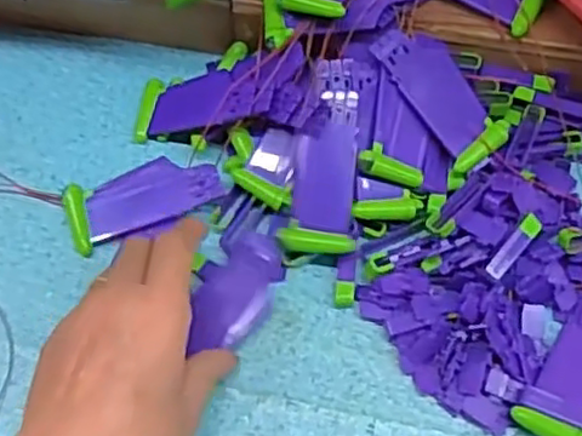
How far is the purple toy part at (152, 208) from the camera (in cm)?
44.9
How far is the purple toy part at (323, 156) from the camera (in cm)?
43.0
